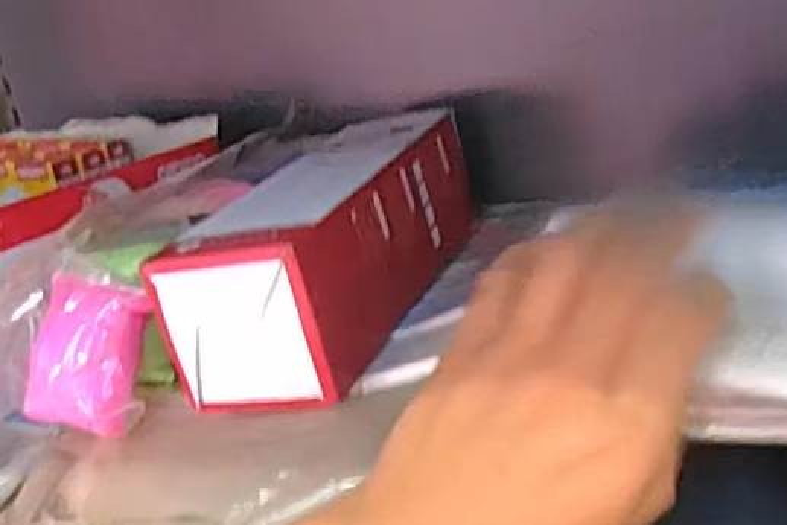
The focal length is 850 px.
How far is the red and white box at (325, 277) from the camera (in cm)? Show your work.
Edges: (175, 369), (468, 179)
Physical size: about 17.4 cm
Size in the image = sqrt((468 - 175)^2 + (369 - 179)^2) = 349 px
Distance = focal length * physical size / size in the image = 850 * 17.4 / 349 = 42.4 cm
